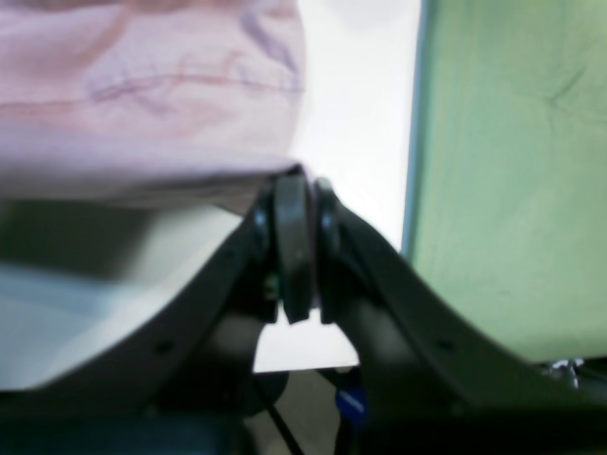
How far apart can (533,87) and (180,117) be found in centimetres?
28.5

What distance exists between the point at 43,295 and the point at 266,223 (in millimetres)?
133

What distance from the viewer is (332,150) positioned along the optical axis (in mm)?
219

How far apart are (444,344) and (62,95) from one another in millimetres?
181

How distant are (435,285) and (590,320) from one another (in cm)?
20.2

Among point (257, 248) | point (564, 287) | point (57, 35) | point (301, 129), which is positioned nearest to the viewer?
point (257, 248)

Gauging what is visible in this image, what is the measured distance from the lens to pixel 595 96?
12.55 inches

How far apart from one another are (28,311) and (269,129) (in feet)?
0.48

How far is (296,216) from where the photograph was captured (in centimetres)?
9.4

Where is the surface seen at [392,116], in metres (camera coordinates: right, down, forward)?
(0.061, -0.076, 0.235)

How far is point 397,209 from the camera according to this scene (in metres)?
0.24

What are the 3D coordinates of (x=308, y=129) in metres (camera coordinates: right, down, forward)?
(0.003, -0.060, 0.212)

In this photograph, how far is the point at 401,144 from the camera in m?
0.24

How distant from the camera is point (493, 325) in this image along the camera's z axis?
274mm

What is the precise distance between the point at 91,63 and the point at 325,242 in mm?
142

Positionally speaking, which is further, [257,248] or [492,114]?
[492,114]

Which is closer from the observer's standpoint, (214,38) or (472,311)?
(214,38)

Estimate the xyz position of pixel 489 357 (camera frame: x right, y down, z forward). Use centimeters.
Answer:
(3.0, 2.1, 5.6)

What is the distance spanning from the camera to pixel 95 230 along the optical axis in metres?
0.17

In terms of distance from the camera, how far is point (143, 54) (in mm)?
164

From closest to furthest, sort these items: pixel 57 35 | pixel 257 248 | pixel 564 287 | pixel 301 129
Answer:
pixel 257 248 < pixel 57 35 < pixel 301 129 < pixel 564 287

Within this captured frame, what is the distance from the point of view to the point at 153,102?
167 mm

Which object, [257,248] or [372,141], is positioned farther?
[372,141]
